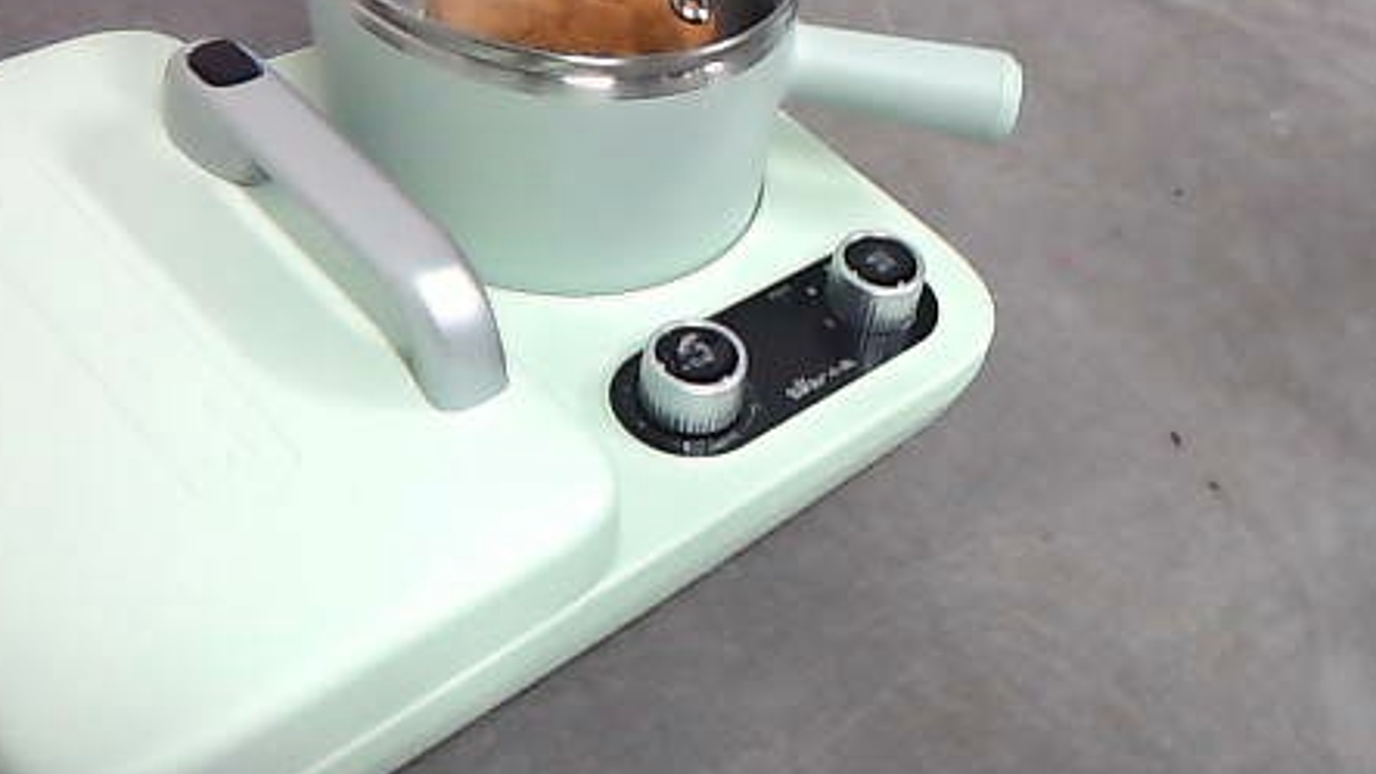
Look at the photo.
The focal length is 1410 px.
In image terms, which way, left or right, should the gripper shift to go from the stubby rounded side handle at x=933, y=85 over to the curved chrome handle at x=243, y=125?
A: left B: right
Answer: A
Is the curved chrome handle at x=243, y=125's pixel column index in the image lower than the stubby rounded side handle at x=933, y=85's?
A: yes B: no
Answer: A
